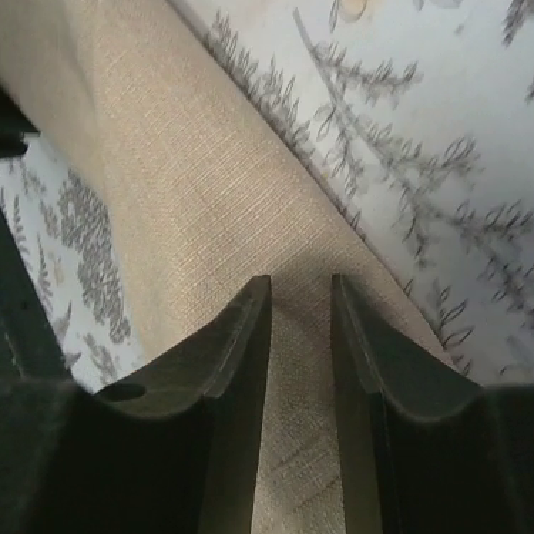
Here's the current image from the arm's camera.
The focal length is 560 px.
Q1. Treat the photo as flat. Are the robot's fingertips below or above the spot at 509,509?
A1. Above

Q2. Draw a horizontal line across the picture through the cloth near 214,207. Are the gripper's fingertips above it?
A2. No

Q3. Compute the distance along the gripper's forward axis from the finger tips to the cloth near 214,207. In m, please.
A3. 0.030 metres

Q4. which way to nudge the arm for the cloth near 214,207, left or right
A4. Left

